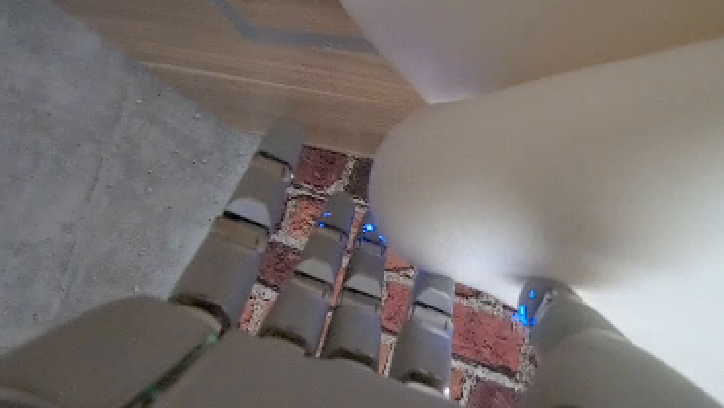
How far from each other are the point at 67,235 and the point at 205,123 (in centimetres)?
22.9

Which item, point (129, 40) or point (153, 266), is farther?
point (153, 266)

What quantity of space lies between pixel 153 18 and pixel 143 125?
18.8 centimetres

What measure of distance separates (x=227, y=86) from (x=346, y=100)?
0.525 feet

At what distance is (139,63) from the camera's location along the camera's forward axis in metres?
0.549

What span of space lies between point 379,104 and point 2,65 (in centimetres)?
34.5

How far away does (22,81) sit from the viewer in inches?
17.82

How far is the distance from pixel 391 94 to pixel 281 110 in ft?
0.604

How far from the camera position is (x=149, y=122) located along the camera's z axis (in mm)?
576

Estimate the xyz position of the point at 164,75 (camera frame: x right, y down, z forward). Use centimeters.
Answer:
(-23.1, -13.7, 55.3)

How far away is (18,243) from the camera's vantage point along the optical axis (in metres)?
0.467

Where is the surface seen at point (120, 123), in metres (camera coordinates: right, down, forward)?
(-0.280, -0.083, 0.543)

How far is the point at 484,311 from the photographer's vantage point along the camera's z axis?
496 millimetres

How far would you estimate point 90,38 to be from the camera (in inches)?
19.76

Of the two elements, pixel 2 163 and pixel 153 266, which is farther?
pixel 153 266

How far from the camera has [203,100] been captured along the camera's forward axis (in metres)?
0.601

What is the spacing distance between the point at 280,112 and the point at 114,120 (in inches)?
7.41

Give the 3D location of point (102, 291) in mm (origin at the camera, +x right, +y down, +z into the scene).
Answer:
(-320, 104, 555)

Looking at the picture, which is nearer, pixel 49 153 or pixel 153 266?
pixel 49 153

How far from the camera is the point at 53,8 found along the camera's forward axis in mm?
467

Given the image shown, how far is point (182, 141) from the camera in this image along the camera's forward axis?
2.050 feet
